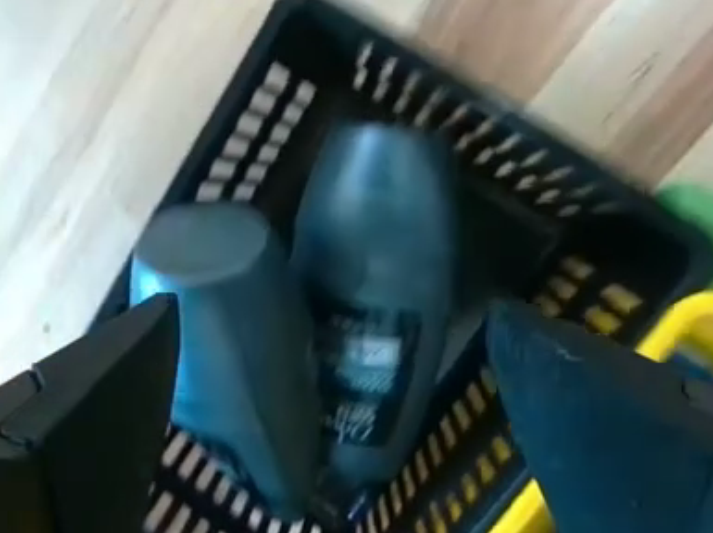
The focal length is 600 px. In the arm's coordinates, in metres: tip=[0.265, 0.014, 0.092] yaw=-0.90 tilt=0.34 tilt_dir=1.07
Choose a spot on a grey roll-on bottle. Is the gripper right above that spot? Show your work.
Grey roll-on bottle: at (210, 256)
Where the gripper would land: (341, 295)
Gap right in the picture: about -0.027 m
Gap up in the picture: about 0.013 m
Picture right, in the arm's axes = (cos(yaw), sin(yaw)) = (cos(-0.90), sin(-0.90)) = (0.622, -0.783)
Picture up, in the arm's axes = (-sin(yaw), cos(yaw)) = (0.783, 0.622)
Move = gap right * picture right + gap up * picture up = -0.027 * (0.622, -0.783) + 0.013 * (0.783, 0.622) = (-0.007, 0.029) m
Target = tip + move = (0.265, 0.014) + (-0.007, 0.029) = (0.258, 0.043) m
Distance to move = sqrt((-0.007)^2 + 0.029^2) = 0.030 m
Lined up (within 0.02 m)? 0.030 >= 0.02, so no
